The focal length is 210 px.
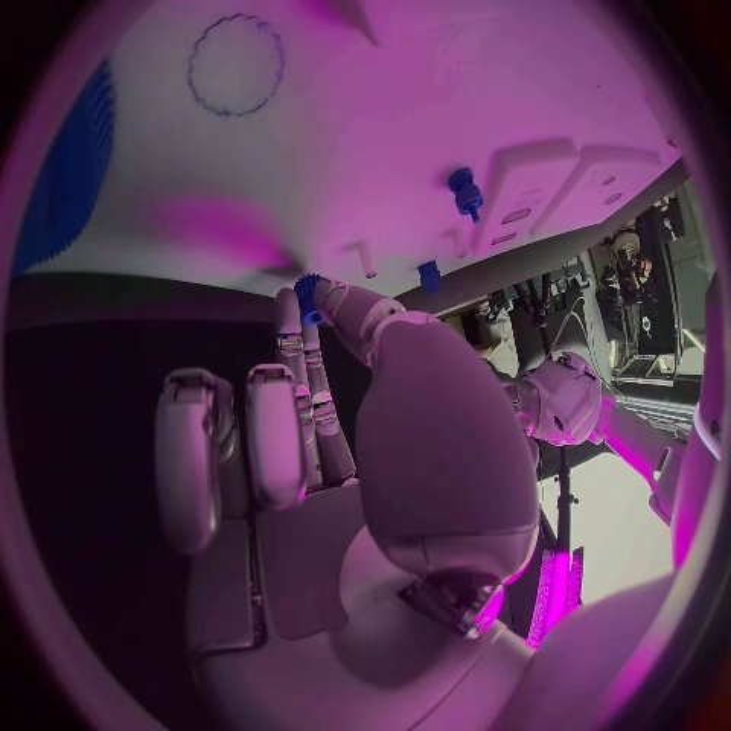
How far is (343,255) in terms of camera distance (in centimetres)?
13.2

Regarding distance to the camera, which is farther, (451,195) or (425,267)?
(425,267)

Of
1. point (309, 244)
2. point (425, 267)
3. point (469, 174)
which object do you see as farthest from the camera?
point (425, 267)

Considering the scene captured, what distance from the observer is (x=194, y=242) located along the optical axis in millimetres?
67

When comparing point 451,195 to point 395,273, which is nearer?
point 451,195

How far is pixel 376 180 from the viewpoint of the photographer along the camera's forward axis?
7.8cm

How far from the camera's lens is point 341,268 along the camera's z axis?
0.149m

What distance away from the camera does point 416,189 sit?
89 mm

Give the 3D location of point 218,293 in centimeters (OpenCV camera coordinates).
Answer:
(-8.9, -3.7, 10.9)

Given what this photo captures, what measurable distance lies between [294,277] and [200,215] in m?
0.081

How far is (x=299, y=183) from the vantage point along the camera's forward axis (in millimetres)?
67

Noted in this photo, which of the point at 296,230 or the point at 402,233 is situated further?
the point at 402,233

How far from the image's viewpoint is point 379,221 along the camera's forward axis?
0.358 feet

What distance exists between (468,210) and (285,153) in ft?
0.289

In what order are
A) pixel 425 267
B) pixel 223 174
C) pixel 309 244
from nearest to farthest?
1. pixel 223 174
2. pixel 309 244
3. pixel 425 267

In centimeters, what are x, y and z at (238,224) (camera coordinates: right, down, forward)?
(-5.3, -4.9, 7.3)

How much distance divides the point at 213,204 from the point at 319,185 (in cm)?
4.2

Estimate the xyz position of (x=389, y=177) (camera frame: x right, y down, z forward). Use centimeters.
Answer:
(1.3, -6.8, 7.8)

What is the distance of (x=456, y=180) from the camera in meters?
0.082

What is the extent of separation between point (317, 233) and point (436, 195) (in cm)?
6.9

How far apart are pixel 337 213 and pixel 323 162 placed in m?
0.031

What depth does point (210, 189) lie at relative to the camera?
0.051 m
